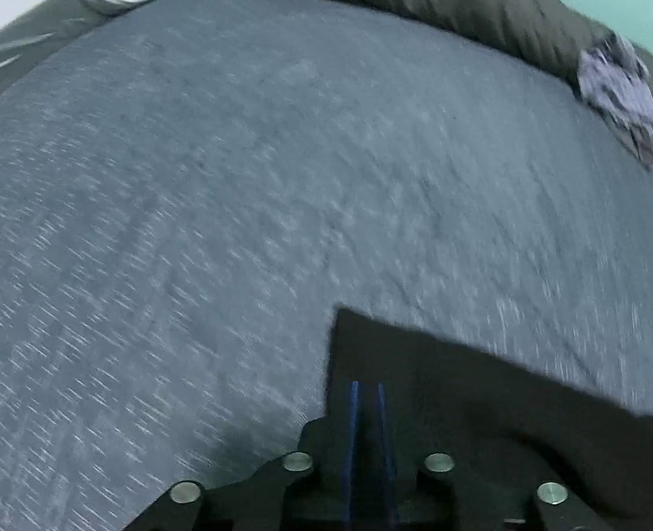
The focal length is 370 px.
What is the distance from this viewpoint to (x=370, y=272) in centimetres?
24.2

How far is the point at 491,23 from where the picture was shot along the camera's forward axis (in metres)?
0.496

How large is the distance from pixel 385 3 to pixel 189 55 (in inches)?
14.69

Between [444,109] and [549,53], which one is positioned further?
[549,53]

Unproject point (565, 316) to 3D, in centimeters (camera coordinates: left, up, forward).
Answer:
(-19.2, -3.9, 24.6)

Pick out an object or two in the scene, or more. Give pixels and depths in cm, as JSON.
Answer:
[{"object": "blue-grey bed sheet", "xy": [186, 214], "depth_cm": 24.3}, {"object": "black garment", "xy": [483, 398], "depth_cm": 19.0}, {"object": "small lavender garment", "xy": [623, 95], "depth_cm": 46.0}]

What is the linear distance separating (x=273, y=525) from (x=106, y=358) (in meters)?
0.169

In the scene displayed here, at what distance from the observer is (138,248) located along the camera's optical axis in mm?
222

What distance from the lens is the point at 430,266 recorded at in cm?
25.1

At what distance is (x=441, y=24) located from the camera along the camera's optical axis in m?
0.538

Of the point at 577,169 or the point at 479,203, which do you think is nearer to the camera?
the point at 479,203

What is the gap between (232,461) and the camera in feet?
0.536

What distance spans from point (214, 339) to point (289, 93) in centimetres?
26.7

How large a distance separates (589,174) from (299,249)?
0.399 metres

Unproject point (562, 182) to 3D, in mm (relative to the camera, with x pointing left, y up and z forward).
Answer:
(-268, 101, 349)

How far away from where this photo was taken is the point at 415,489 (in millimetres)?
72

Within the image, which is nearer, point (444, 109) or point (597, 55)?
point (444, 109)

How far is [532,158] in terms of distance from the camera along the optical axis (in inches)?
14.22
